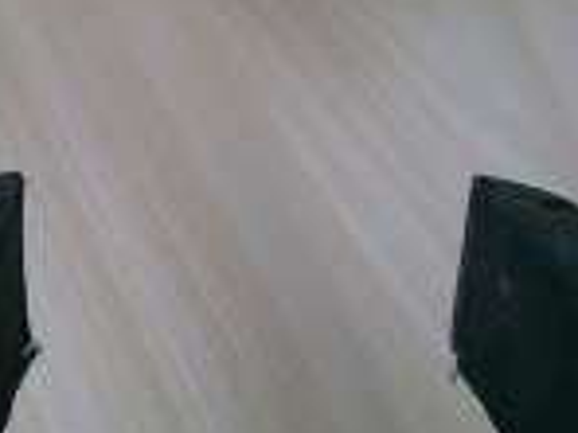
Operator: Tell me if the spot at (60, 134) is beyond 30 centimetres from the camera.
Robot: No
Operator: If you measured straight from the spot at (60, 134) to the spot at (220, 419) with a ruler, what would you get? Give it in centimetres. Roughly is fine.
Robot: Approximately 8 centimetres
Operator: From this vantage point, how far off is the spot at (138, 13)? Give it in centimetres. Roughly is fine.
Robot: Approximately 22 centimetres
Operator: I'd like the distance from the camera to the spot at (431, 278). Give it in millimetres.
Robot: Approximately 194 millimetres
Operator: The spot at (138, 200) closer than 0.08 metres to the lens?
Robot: No
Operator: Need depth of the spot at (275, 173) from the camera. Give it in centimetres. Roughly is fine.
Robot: Approximately 20 centimetres
